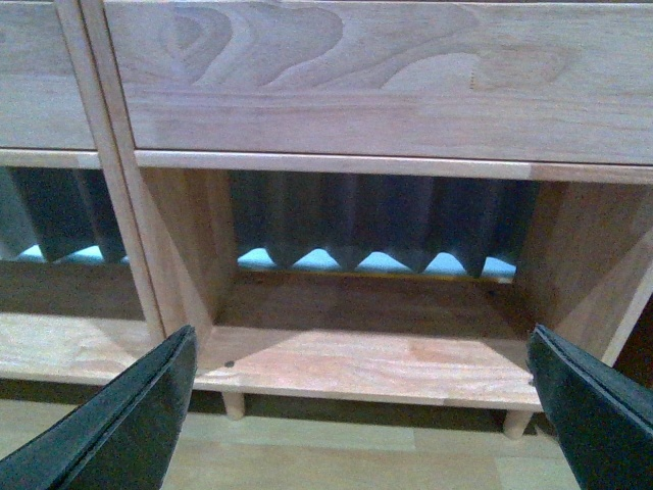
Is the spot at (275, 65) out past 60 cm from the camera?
no

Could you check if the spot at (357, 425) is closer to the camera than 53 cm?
no

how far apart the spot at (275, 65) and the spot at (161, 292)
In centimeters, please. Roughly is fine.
Somewhere around 30 cm.

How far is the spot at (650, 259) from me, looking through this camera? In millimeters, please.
412 mm from the camera.

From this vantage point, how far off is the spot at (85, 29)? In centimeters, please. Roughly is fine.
That's 33 cm.

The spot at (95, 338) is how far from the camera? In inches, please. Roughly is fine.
Looks like 26 in.

